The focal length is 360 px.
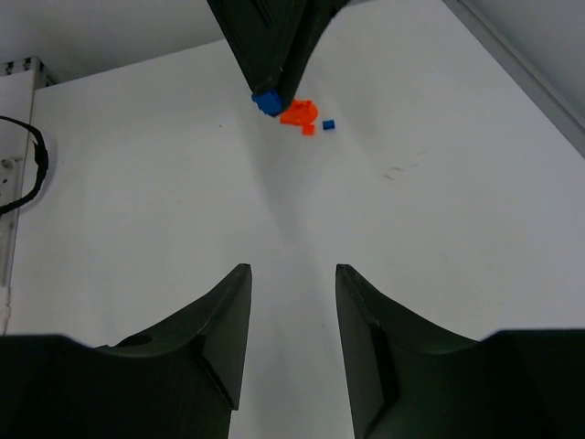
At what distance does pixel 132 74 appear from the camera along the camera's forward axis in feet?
1.915

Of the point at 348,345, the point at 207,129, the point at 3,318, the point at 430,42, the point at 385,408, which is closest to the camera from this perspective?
the point at 385,408

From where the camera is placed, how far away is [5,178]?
482 millimetres

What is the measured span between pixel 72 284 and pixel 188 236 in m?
0.140

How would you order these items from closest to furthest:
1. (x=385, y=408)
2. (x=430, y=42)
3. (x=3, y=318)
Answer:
1. (x=385, y=408)
2. (x=3, y=318)
3. (x=430, y=42)

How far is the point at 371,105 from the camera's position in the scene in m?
0.501

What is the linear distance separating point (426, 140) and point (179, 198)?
0.324m

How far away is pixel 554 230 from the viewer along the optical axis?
38.6 cm

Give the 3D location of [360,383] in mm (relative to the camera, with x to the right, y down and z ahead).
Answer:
(17, 43, 97)

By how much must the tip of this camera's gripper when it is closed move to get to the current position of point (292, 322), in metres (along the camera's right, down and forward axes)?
(-0.004, 0.078, 0.214)

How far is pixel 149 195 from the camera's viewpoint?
458mm

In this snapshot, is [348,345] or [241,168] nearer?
[348,345]

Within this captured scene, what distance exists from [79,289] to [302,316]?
0.835 feet

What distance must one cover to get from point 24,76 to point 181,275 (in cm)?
48.5

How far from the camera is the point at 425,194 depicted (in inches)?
16.66

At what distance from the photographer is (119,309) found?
38.6 cm

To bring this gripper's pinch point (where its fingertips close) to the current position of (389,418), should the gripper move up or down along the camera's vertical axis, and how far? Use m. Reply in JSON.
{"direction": "down", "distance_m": 0.017}

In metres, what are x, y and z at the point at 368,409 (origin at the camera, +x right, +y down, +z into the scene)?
(0.017, 0.045, 0.086)

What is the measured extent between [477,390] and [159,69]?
0.655 meters

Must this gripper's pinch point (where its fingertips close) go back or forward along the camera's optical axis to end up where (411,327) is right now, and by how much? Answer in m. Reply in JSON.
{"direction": "back", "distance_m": 0.065}

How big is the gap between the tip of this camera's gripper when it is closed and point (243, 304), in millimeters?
27

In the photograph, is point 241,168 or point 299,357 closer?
point 299,357

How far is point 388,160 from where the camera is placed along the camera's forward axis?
452 mm

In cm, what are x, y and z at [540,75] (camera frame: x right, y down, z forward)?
(34.8, -21.4, 51.3)

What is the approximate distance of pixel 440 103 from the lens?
0.491 m

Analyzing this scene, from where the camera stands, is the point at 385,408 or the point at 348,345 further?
the point at 348,345

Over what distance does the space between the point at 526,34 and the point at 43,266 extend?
0.730 meters
